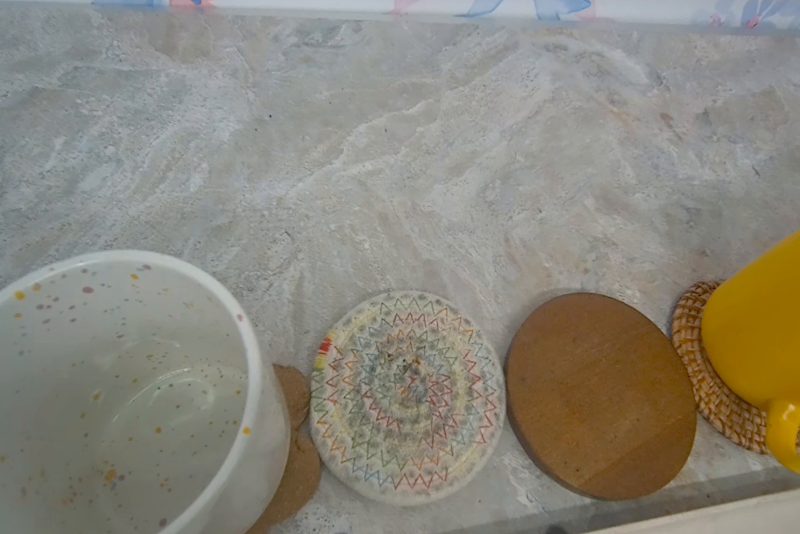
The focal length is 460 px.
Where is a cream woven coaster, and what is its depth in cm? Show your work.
Pixel: (407, 397)
Edges: (310, 398), (504, 398)
Size in pixels = 504 - 310 = 194 px
Physical size ~ 10.1 cm
Depth = focal length * physical size / size in pixels = 460 * 10.1 / 194 = 23.9 cm
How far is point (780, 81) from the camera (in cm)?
43.1
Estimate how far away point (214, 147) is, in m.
0.299
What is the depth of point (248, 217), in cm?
28.1
